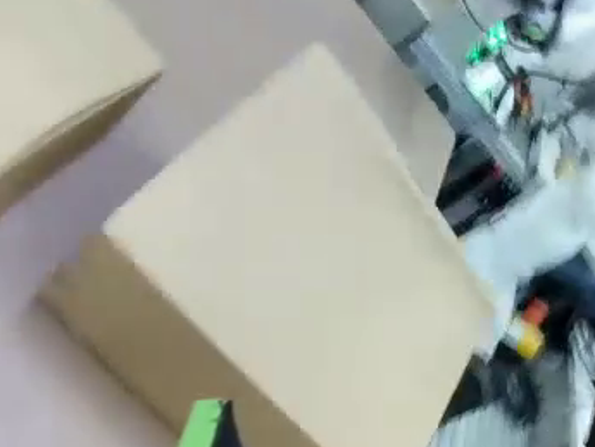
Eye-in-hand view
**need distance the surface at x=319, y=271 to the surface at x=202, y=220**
Looks like 3.4 inches.

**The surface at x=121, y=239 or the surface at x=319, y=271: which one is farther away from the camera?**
The surface at x=319, y=271 is the farther one.

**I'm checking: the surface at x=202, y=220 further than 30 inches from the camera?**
no

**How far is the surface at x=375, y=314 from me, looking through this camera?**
Roughly 16.0 inches.

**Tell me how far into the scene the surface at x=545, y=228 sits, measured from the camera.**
The surface at x=545, y=228 sits about 36.2 inches away.

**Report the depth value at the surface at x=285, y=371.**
13.5 inches.

